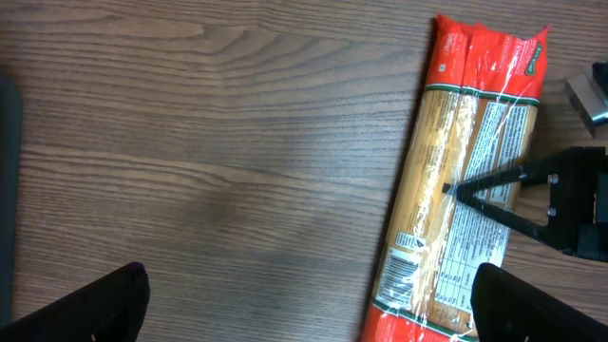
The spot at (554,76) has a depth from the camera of 27.1 cm.
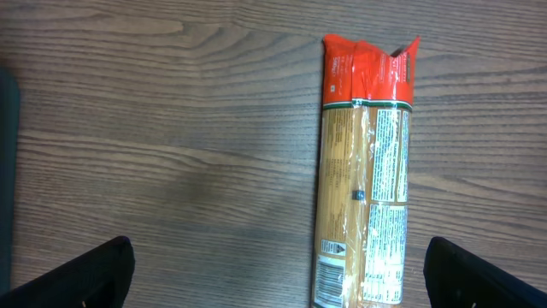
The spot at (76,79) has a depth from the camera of 27.3 cm.
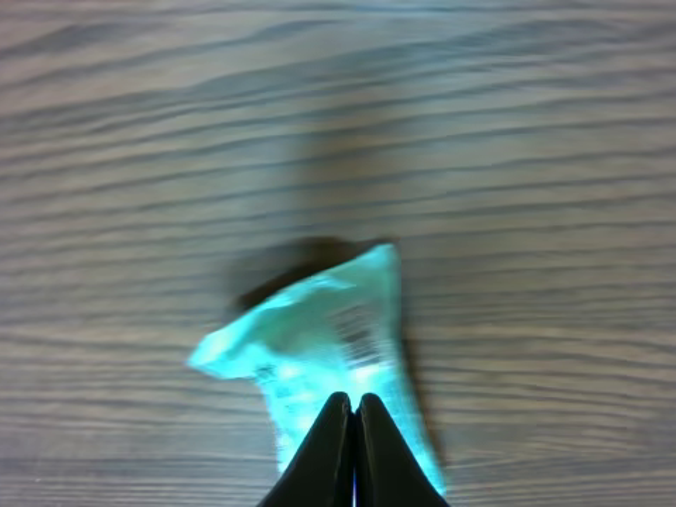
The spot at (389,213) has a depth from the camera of 18.0 cm.
